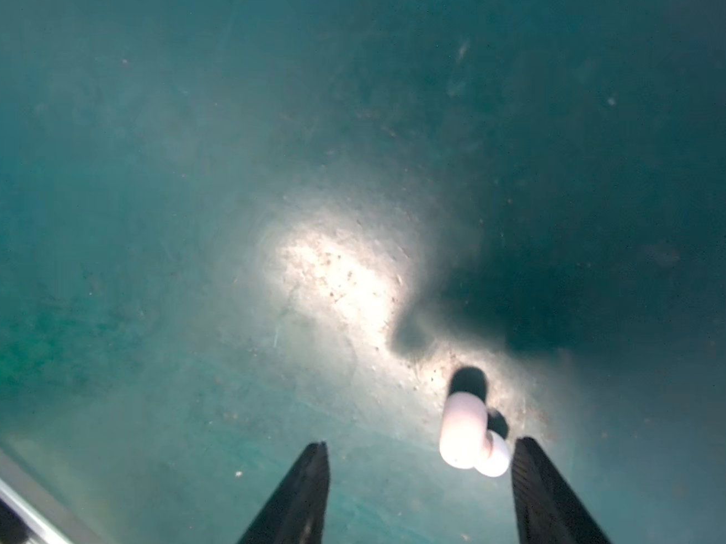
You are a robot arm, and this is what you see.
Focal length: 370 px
As for pixel <625, 60> and the whitish earbud @ <462, 432>, the farther away is the whitish earbud @ <462, 432>.
Between pixel <456, 324> and pixel <59, 45>, the greater distance from the camera belongs to pixel <59, 45>.
Seen from the camera, pixel <652, 351> lies at a depth of 10 cm.
The distance from the camera to pixel <255, 296> is 14 cm.
Seen from the camera, pixel <311, 23> lies at a depth of 11 cm.
The scene depth at pixel <388, 332> is 13 cm.
The 3D distance between the whitish earbud @ <462, 432> and pixel <255, 296> comes to 8 cm.
